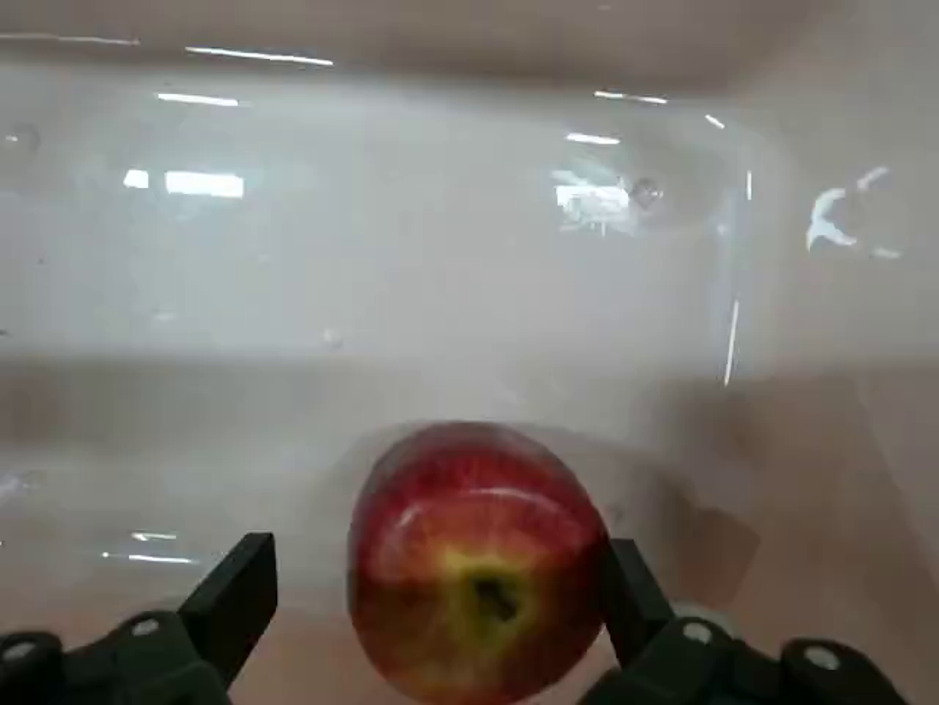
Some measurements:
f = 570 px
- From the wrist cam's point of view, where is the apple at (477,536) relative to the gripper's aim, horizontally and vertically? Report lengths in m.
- 0.010 meters to the right / 0.011 meters up
